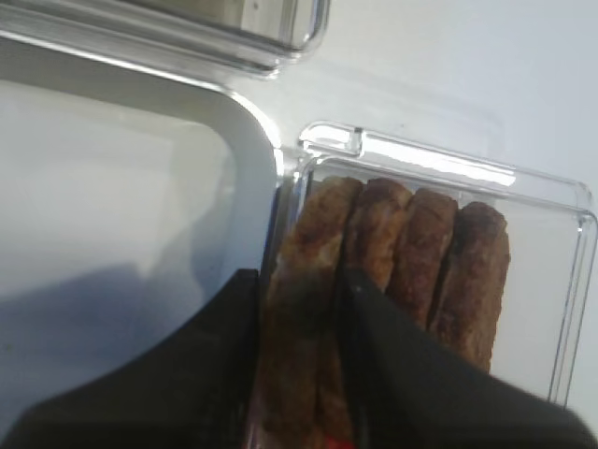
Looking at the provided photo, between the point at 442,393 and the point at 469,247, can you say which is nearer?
the point at 442,393

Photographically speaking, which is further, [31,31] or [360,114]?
[360,114]

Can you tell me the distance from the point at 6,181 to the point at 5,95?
28mm

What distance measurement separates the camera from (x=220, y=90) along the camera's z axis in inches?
5.93

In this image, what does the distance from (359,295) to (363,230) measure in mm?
38

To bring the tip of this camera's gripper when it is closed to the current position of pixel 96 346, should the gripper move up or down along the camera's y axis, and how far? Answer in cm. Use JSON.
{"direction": "down", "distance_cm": 2.4}

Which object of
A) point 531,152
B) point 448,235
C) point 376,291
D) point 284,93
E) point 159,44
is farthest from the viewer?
point 531,152

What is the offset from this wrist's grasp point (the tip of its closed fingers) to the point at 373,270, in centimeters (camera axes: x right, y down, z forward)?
(2.1, -0.7, 1.1)

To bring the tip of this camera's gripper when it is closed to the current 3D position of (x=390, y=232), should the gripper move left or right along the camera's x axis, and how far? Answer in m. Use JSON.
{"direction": "right", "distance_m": 0.028}

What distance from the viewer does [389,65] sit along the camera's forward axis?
20.5 cm

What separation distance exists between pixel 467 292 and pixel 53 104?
155 millimetres

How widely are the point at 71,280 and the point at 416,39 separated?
17.5 centimetres

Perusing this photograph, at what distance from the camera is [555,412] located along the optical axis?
56mm

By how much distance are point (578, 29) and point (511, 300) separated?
15.2 cm

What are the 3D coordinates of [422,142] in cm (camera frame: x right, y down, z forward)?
(5.7, -3.2, 21.5)

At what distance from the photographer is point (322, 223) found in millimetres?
135

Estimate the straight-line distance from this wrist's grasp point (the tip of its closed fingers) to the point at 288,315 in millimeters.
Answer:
5

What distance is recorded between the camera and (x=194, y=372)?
68mm

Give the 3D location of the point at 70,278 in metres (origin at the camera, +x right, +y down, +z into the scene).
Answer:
(-0.081, 0.024, 0.161)

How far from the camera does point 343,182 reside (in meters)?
0.15

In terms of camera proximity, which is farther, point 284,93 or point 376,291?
point 284,93

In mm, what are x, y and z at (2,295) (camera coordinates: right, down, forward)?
(-100, 28, 154)

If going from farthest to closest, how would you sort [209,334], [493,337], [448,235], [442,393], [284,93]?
[493,337]
[284,93]
[448,235]
[209,334]
[442,393]

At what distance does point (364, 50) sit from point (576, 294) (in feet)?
0.62

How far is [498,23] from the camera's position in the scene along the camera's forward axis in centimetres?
22.8

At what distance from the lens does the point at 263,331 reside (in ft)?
0.41

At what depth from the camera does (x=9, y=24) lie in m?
0.13
